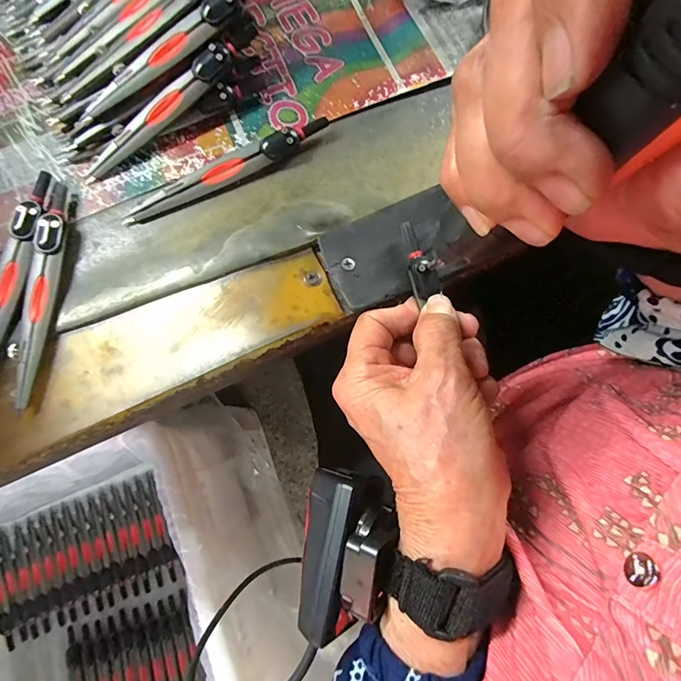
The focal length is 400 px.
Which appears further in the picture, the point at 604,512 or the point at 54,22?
the point at 54,22

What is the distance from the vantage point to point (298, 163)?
0.243 metres

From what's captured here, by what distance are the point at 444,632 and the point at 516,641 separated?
0.032 meters

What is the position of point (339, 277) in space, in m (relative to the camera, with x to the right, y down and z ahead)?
(-0.001, -0.035, 0.220)

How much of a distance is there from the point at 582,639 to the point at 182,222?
26.8 cm

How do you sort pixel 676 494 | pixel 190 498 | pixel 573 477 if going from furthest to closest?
1. pixel 190 498
2. pixel 573 477
3. pixel 676 494

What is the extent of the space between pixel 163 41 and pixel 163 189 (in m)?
0.079

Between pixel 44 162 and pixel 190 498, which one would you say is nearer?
pixel 44 162

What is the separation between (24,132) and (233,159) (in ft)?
0.444

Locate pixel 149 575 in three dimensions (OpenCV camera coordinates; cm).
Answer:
(-23.3, 28.6, 48.7)

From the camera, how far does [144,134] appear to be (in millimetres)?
236

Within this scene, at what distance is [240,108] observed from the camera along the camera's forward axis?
25.1 centimetres

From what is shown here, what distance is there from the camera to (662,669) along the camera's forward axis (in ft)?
0.409

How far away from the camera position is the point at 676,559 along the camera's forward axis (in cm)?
14.1

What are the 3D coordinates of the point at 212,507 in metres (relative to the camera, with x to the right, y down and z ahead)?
(-0.129, 0.169, 0.406)

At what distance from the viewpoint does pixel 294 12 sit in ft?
0.869

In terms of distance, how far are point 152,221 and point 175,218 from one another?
1.4 cm

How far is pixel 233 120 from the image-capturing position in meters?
0.249

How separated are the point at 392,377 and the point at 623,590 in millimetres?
117

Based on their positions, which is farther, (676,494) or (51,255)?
(51,255)

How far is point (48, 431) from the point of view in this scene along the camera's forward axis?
20.9cm

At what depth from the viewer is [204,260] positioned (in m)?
0.226

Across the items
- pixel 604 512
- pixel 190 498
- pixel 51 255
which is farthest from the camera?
pixel 190 498
